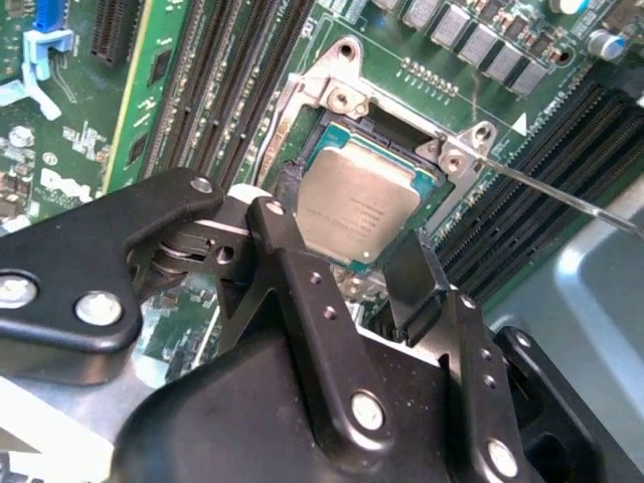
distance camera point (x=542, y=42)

12.3 cm

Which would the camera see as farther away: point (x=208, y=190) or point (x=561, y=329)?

point (x=561, y=329)

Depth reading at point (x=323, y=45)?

12.6 cm

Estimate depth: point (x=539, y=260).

17.2 cm

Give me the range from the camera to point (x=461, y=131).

14.1 cm

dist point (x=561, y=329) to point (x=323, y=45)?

13.8 cm

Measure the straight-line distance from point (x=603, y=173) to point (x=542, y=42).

5.6 cm

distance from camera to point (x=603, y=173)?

14.6 cm

